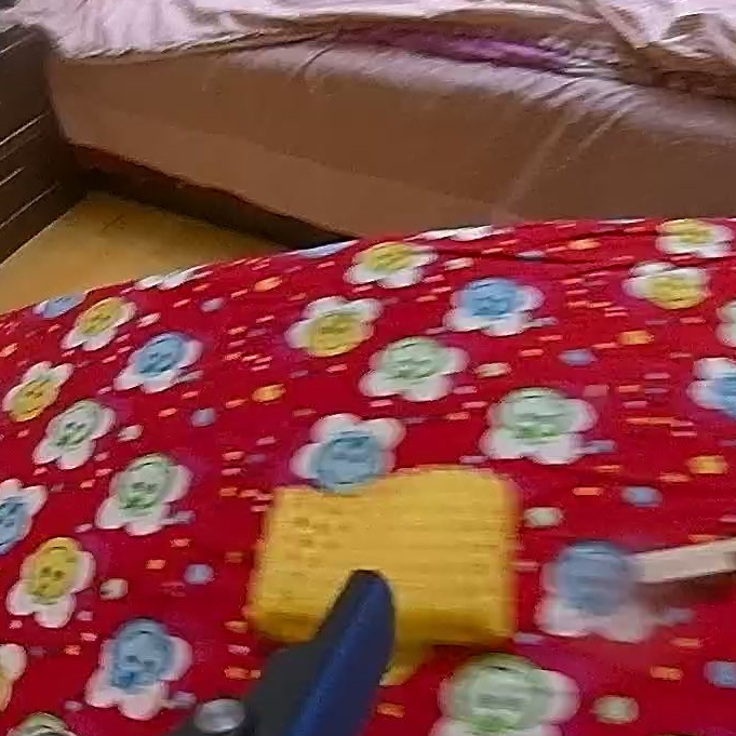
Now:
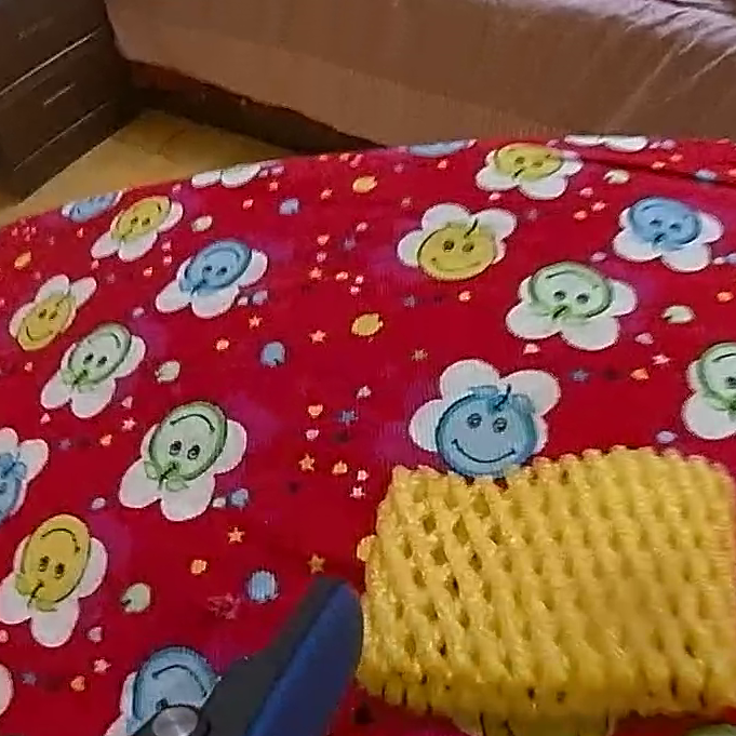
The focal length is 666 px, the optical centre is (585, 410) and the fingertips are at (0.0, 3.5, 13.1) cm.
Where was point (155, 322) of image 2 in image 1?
[118, 397]
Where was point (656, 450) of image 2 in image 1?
[463, 468]
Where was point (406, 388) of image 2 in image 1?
[294, 436]
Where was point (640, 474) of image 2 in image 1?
[443, 483]
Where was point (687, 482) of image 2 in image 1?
[480, 489]
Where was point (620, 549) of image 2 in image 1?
[424, 532]
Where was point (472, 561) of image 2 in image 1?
[329, 544]
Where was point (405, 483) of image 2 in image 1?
[289, 499]
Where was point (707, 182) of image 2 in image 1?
[533, 260]
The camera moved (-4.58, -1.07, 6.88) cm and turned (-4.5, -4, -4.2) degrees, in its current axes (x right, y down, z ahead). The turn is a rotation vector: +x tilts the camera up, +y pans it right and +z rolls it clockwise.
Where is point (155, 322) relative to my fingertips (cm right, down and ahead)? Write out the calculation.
In image 1: (118, 397)
Lens distortion: too large to triangulate
Depth ≈ 18.7 cm
Right of the camera ≈ -14.4 cm
Down from the camera ≈ -2.9 cm
Offset = (right, down, depth) - fingertips = (-14.4, -2.9, 18.7) - (0.0, 3.5, 13.1) = (-14.4, -6.4, 5.6) cm
Between the fingers? no
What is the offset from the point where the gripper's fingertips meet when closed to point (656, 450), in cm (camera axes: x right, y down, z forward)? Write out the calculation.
In image 1: (463, 468)
Lens distortion: small
With the camera's turn undone = (463, 468) rotated by (4.5, 4, 4.2) degrees = (509, 408)
Parallax in x = 509 - 656 = -147 px
Pixels from centre = 509 - 585 = -76 px
Depth = (focal length × move right - pixels from centre × move ahead) / parallax = (666 × (-4.58) - (-76) × 6.88) / (-147) = (-3050.28 - (-522.88)) / (-147) = -2527.4 / (-147) = 17.2 cm
Right of the camera = (x - centre x) × depth / focal length = (656 - 585) × 17.2 / 666 = 1.8 cm
Down from the camera = (y - centre y) × depth / focal length = (450 - 410) × 17.2 / 666 = 1.0 cm
Offset = (right, down, depth) - fingertips = (1.8, 1.0, 17.2) - (0.0, 3.5, 13.1) = (1.8, -2.5, 4.1) cm
Between the fingers? no
